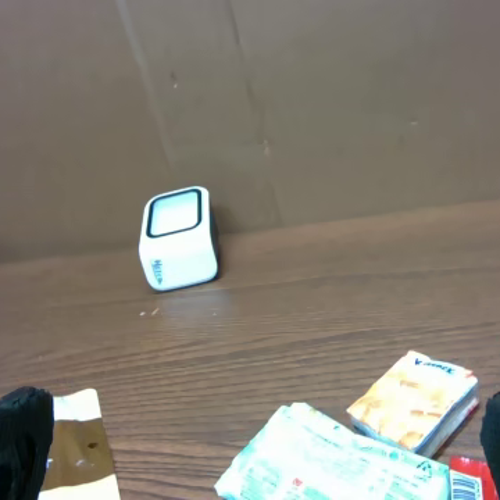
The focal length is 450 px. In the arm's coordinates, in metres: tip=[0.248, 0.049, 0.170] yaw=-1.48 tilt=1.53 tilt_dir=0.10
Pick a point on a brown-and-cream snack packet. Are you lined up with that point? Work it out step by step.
Brown-and-cream snack packet: at (81, 477)
Spot straight below the gripper: below the image
Error right in the image ≈ -0.181 m
Error up in the image ≈ 0.140 m
Image right, in the arm's axes = (cos(yaw), sin(yaw)) = (cos(-1.48), sin(-1.48)) = (0.091, -0.996)
Image up, in the arm's axes = (-sin(yaw), cos(yaw)) = (0.996, 0.091)
Move = error right × image right + error up × image up = -0.181 × (0.091, -0.996) + 0.140 × (0.996, 0.091) = (0.123, 0.193) m
Goal = tip + move = (0.248, 0.049) + (0.123, 0.193) = (0.371, 0.242) m
Distance to move = √(0.123² + 0.193²) = 0.229 m
Lined up (within 0.02 m)? 0.229 ≥ 0.02, so no
